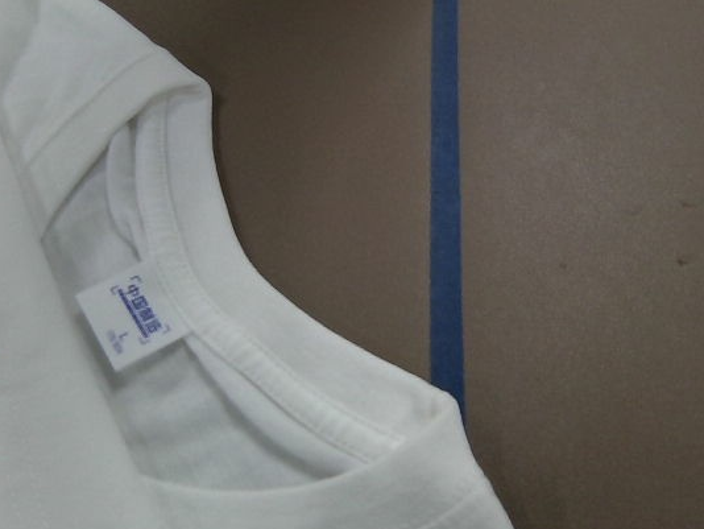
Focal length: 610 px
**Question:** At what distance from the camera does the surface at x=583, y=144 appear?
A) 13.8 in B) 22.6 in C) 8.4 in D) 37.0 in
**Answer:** C

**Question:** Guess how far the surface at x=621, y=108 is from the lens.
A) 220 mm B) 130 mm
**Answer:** A

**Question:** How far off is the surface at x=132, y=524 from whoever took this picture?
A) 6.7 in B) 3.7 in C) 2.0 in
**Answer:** A

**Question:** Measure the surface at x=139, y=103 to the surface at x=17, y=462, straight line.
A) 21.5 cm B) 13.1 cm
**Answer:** B

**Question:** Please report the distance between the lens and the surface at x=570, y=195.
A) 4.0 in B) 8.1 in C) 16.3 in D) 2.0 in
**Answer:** B

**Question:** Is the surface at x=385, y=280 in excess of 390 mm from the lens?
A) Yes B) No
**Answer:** B

